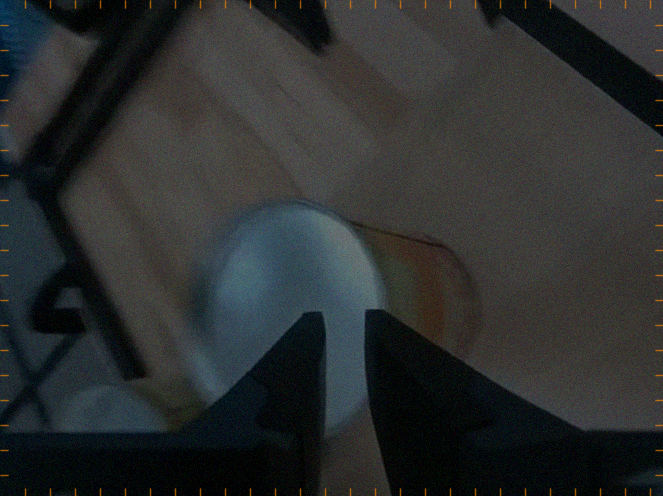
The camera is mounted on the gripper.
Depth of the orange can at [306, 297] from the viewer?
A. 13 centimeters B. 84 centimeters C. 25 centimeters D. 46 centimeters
A
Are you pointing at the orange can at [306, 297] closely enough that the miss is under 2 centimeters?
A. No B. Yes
B
